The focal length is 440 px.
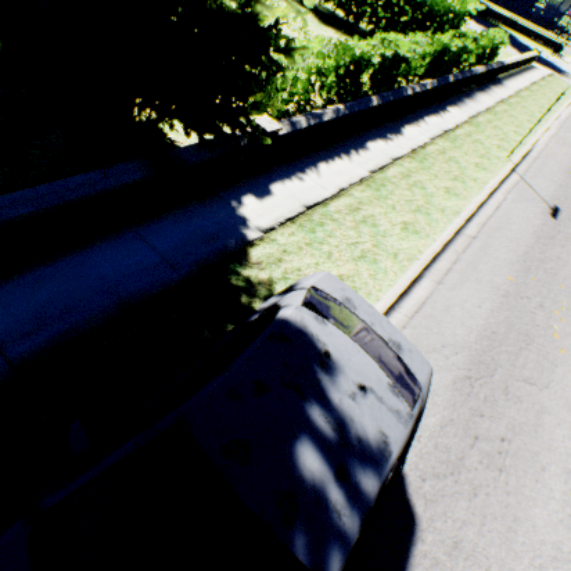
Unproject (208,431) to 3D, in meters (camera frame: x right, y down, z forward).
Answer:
(-0.52, 0.94, 3.02)

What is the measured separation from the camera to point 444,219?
9782mm

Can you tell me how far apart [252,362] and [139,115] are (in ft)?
15.2

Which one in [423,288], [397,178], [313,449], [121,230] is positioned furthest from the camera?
[397,178]

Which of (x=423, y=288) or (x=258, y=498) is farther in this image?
(x=423, y=288)

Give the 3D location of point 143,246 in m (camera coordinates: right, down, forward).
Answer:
(-1.94, -0.55, 5.83)

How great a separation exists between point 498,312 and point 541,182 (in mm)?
7937

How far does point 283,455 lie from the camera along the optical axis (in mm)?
3112

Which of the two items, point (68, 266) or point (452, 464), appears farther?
point (452, 464)

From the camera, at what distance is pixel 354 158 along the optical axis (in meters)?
10.1

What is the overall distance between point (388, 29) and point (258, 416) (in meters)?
21.4

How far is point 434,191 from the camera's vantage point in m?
10.5

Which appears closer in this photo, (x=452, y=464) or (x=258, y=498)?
(x=258, y=498)

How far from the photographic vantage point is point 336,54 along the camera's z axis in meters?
9.84

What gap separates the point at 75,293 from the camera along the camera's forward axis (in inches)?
195

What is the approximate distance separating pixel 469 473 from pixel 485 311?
3.30 m

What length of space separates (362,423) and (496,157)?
12.9m

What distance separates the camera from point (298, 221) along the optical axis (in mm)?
7633

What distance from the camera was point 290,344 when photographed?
3700mm

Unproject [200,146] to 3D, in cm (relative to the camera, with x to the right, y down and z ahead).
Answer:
(-133, -217, 655)

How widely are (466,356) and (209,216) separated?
4.45 m

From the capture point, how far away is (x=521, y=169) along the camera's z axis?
1436 centimetres

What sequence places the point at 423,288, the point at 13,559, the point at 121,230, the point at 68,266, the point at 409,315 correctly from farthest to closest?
the point at 423,288 → the point at 409,315 → the point at 121,230 → the point at 68,266 → the point at 13,559
